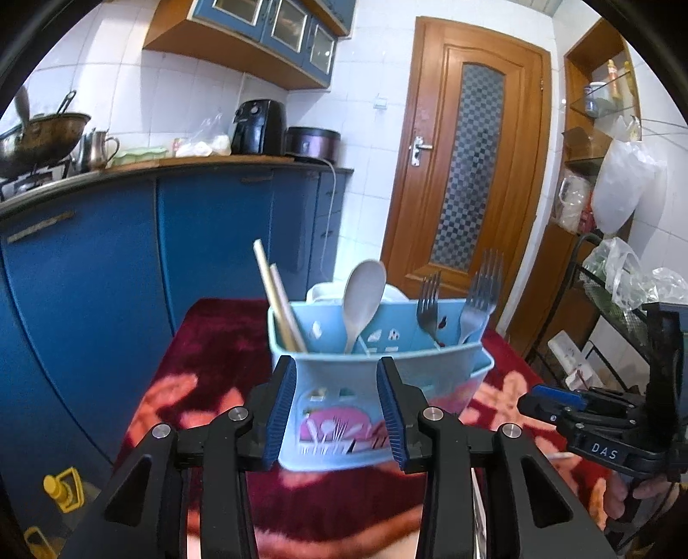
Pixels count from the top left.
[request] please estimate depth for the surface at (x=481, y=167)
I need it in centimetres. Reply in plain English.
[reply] Looking through the camera, the surface at (x=481, y=167) is about 119.6 centimetres away.
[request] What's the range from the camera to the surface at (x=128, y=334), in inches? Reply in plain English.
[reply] The estimated depth of the surface at (x=128, y=334) from the camera is 18.4 inches.
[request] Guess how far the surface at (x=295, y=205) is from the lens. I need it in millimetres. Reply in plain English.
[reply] The estimated depth of the surface at (x=295, y=205) from the camera is 1056 millimetres.
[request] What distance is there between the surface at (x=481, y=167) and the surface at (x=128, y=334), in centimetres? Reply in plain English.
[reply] A string stretched from the surface at (x=481, y=167) to the surface at (x=128, y=334) would measure 167.5 centimetres.
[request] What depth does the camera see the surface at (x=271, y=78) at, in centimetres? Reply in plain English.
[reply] The camera is separated from the surface at (x=271, y=78) by 111.2 centimetres.
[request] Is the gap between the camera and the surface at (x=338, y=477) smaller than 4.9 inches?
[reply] nope
